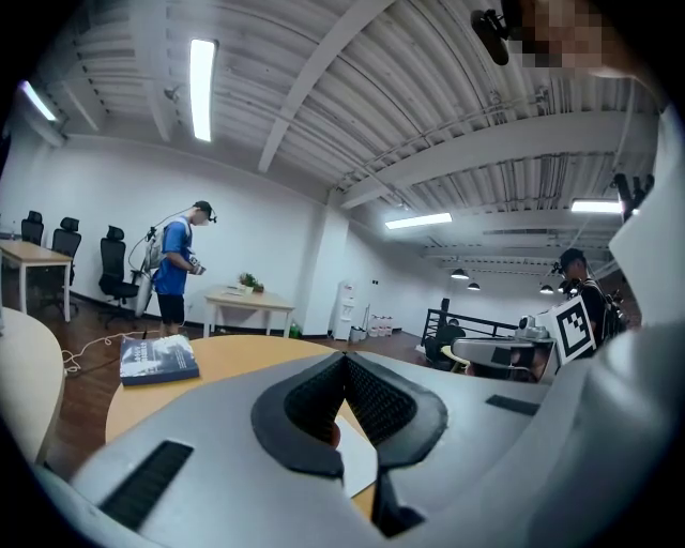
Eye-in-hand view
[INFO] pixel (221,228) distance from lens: 82.1 inches
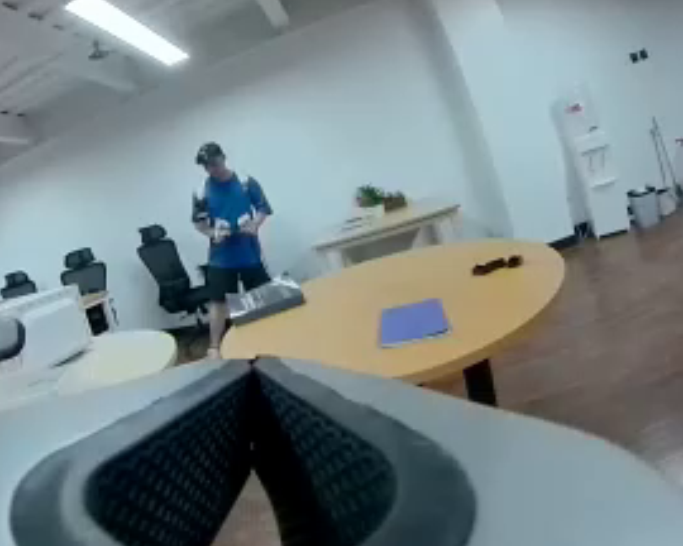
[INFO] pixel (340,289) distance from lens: 54.4 inches
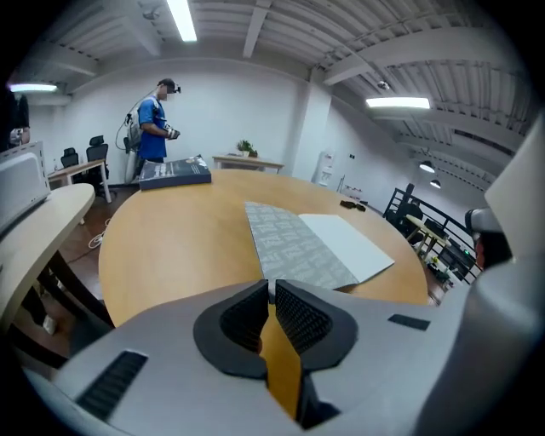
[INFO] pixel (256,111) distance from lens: 81.0 inches
